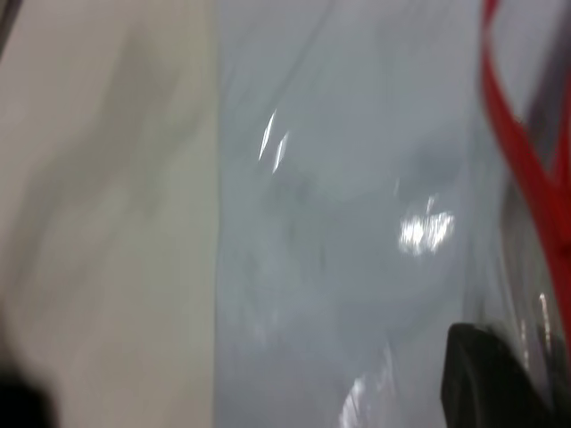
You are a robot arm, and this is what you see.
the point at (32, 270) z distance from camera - 18 inches
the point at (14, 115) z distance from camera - 21 inches
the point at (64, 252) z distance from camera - 16 inches
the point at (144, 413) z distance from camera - 12 inches
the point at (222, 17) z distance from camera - 13 inches
